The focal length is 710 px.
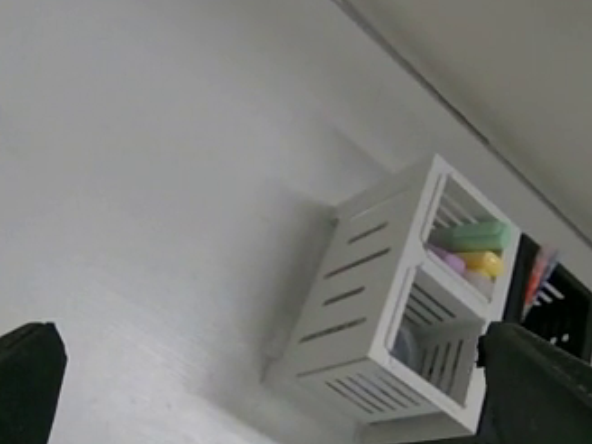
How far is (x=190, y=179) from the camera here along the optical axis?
0.57 meters

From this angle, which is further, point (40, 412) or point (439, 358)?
point (439, 358)

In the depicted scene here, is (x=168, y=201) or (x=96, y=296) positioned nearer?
(x=96, y=296)

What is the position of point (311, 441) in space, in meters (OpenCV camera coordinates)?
(0.012, 0.175, 0.556)

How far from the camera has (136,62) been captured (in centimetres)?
58.0

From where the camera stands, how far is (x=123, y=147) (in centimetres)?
54.8

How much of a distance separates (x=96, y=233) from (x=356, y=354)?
8.13 inches

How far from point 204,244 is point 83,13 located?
207mm

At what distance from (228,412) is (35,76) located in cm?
28.7

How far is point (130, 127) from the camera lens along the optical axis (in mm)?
557

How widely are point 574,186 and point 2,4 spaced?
646 millimetres

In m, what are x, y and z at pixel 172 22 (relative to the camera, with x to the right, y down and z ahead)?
(-0.106, -0.171, 0.614)

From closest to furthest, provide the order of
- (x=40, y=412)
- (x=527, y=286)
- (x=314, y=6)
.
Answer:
(x=40, y=412)
(x=527, y=286)
(x=314, y=6)

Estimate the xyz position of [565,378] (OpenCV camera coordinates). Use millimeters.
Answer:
(41, 24, 106)

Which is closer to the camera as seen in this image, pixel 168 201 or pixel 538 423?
pixel 538 423

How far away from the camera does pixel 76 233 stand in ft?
1.65

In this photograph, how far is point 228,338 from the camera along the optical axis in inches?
21.44

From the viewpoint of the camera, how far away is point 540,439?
0.11 m

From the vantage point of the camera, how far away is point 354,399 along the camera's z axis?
0.53m

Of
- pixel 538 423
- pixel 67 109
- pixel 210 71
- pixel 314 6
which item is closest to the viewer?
pixel 538 423

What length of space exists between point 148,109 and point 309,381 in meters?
0.25

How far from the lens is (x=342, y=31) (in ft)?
2.42

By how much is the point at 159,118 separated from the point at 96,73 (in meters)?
0.06
